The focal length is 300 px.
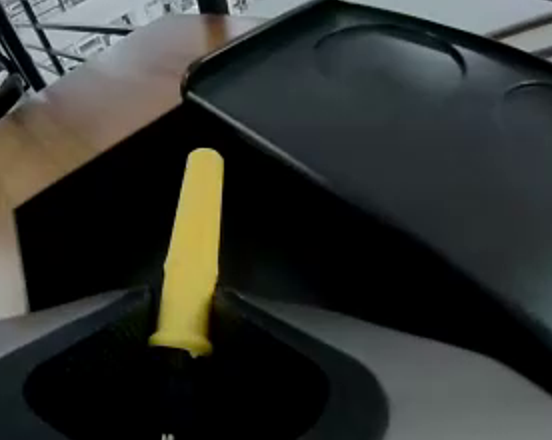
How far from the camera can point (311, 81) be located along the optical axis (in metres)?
0.16

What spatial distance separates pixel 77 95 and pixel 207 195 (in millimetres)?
316

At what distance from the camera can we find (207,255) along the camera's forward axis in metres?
0.11

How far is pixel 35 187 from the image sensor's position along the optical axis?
0.22m

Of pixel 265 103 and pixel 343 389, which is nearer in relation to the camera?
pixel 343 389

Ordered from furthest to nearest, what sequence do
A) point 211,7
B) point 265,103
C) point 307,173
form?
point 211,7, point 265,103, point 307,173

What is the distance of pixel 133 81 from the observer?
1.015ft

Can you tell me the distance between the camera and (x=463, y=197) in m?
0.11

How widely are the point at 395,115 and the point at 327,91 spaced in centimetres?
3.7

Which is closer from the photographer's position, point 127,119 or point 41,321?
point 41,321

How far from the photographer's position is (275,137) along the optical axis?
136 mm

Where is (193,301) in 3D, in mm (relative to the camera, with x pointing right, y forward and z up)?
(-28, 106, -30)

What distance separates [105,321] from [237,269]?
106 mm

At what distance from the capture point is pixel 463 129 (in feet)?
0.43

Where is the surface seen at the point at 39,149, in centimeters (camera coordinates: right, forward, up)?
(-24.7, 24.7, 6.5)

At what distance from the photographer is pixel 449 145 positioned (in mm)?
128

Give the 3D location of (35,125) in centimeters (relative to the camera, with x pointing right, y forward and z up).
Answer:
(-28.5, 27.2, 10.3)

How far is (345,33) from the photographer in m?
0.18

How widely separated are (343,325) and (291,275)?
8.8 cm

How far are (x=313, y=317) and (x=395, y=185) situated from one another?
0.06 m

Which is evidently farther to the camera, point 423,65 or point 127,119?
point 127,119

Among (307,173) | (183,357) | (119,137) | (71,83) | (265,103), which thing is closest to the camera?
(183,357)

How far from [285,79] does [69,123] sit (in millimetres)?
260
